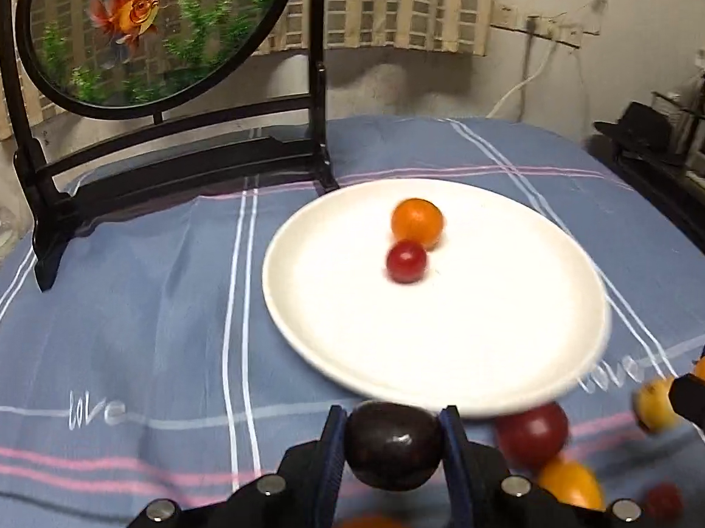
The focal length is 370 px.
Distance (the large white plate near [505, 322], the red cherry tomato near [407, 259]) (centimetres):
8.4
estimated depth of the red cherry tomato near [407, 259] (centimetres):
26.7
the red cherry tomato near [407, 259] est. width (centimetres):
3.0
